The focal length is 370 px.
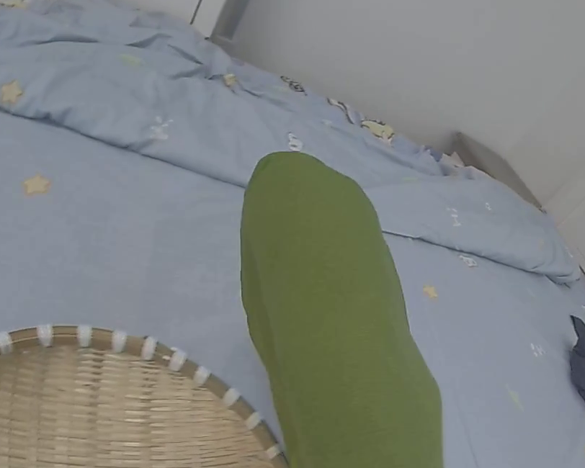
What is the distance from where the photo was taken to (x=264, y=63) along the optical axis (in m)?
1.498

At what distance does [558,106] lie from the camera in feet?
5.181

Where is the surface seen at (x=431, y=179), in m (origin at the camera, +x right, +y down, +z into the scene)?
(0.311, -0.129, 0.811)

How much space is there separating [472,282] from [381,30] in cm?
117.5

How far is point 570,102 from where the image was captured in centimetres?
151.2

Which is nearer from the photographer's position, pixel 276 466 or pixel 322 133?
pixel 276 466

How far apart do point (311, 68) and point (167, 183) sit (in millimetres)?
1197

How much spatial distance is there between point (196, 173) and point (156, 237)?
15.4 cm

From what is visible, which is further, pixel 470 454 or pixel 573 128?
pixel 573 128

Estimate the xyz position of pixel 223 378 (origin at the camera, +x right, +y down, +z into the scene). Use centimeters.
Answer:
(-7.2, 14.0, 35.7)

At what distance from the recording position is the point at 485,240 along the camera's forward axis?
806 mm

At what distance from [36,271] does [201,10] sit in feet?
2.612

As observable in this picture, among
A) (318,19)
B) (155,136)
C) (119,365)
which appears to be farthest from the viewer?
(318,19)

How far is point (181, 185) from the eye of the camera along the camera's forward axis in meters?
0.539

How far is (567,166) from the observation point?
1.449 m

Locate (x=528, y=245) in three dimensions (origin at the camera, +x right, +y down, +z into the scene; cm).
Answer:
(63.4, 2.0, 88.1)

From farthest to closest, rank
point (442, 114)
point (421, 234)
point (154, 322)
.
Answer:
1. point (442, 114)
2. point (421, 234)
3. point (154, 322)

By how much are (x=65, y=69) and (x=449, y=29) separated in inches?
57.72

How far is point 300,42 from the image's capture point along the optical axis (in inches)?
56.88

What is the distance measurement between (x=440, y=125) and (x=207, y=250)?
161.2cm

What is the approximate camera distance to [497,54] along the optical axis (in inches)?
58.10

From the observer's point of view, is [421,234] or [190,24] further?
[190,24]

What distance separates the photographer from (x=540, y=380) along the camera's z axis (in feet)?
1.889
